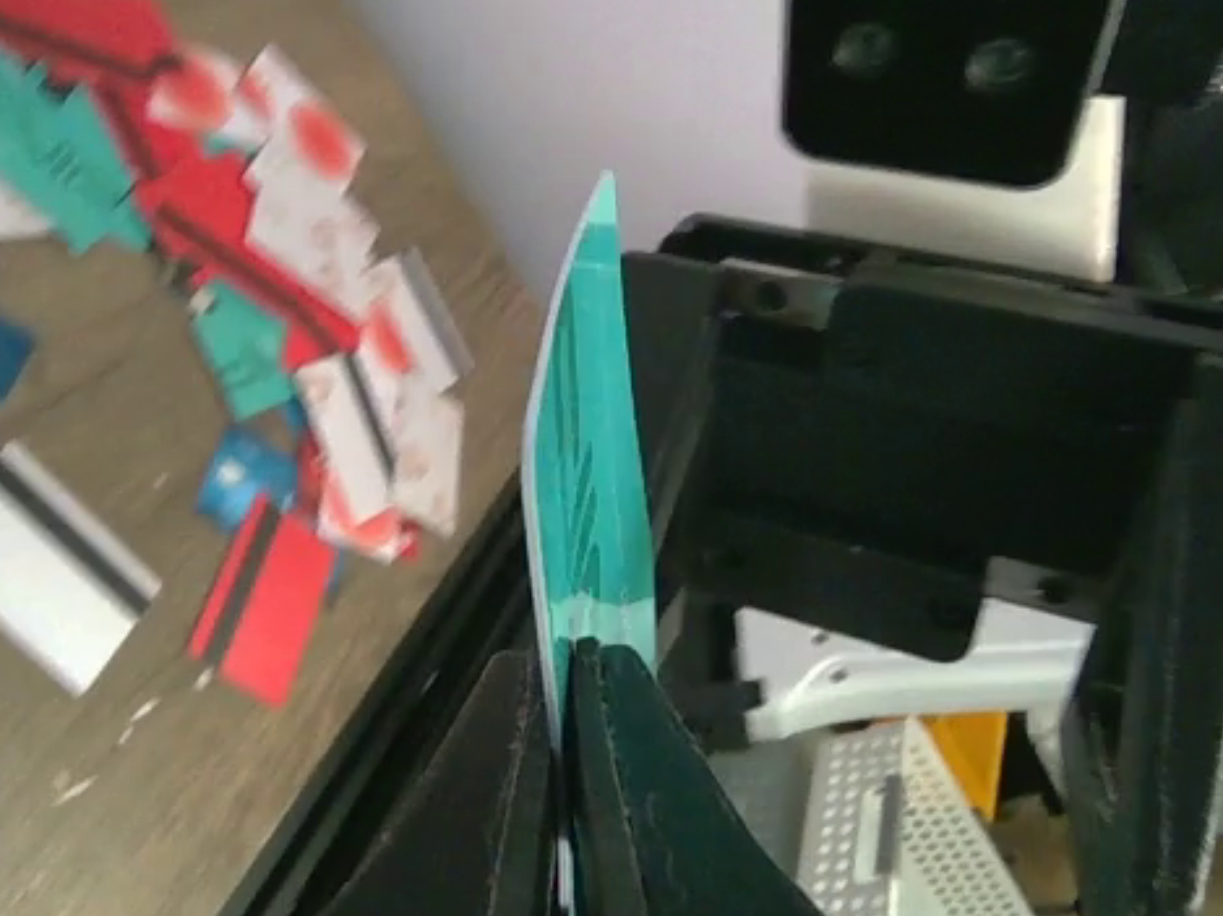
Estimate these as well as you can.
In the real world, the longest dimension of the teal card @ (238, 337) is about 68 millimetres.
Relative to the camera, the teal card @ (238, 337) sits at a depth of 510 millimetres.
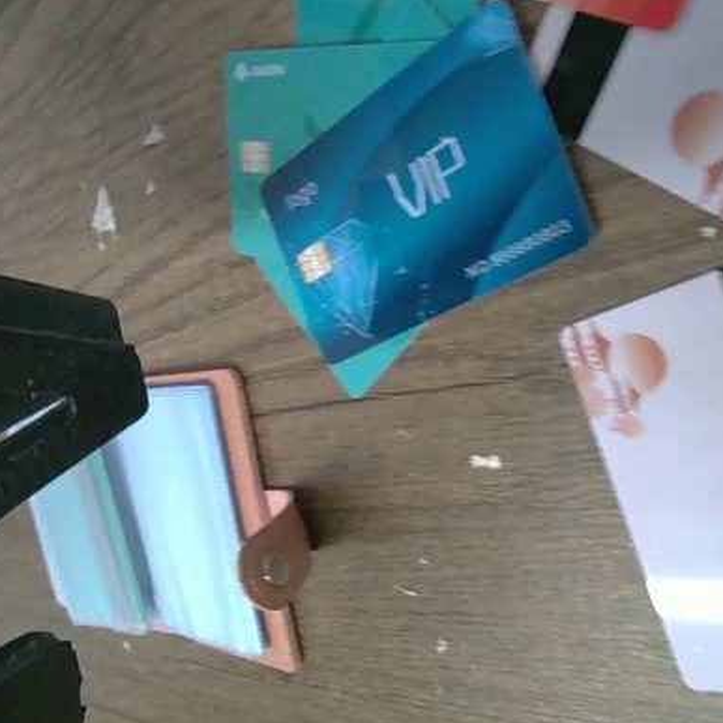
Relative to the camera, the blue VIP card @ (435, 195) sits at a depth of 168 millimetres.
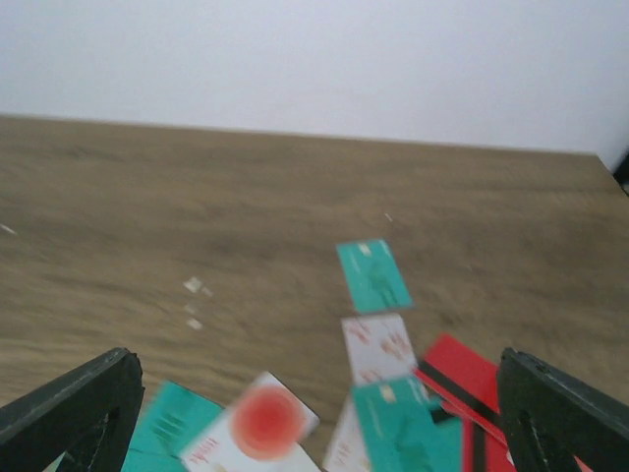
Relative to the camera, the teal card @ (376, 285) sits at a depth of 377 millimetres.
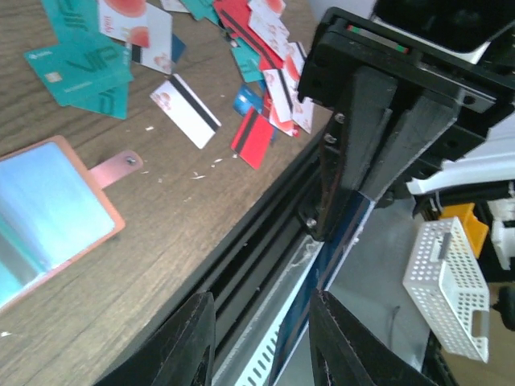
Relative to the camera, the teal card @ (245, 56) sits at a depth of 482 millimetres.
